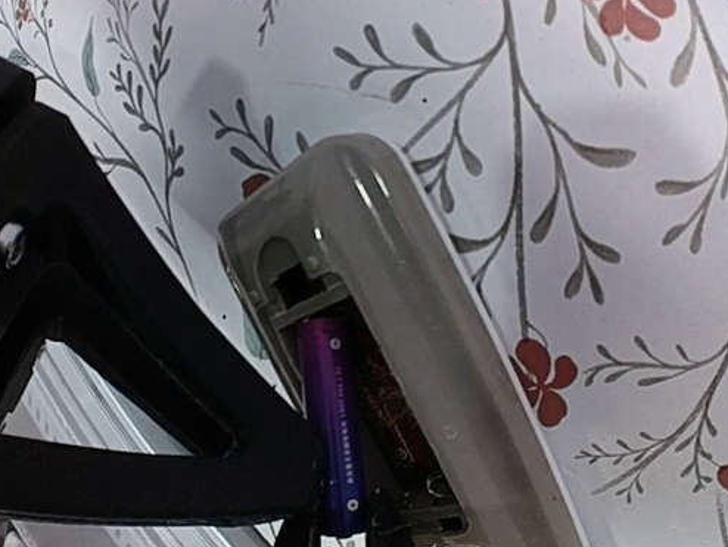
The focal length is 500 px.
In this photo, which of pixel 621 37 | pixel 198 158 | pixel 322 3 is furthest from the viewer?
pixel 198 158

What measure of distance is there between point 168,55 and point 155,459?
4.25 inches

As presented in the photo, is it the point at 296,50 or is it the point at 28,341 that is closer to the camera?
the point at 28,341

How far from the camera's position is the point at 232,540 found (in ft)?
0.586

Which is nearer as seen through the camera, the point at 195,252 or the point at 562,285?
the point at 562,285

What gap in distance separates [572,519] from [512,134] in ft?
0.274

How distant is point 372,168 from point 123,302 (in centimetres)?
5.6

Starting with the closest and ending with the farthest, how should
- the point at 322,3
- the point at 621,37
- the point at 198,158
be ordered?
1. the point at 621,37
2. the point at 322,3
3. the point at 198,158

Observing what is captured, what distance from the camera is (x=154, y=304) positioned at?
0.259 ft

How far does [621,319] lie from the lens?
0.275ft

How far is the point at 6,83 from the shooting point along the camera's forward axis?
59 mm

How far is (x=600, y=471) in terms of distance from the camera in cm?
9.2

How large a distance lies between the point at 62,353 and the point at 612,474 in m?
0.232

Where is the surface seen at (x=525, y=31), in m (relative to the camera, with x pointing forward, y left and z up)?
(0.079, -0.029, 0.042)

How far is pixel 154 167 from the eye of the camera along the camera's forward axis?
0.139 metres

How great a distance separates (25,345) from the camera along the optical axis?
0.269ft

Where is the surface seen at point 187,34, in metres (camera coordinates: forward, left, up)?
(0.119, 0.047, 0.064)

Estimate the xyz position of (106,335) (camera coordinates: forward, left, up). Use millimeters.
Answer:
(88, 50, -12)

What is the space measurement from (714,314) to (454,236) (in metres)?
0.052

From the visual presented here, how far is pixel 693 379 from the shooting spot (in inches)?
3.09

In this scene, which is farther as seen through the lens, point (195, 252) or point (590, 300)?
point (195, 252)

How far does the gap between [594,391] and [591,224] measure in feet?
0.107

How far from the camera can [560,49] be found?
77mm
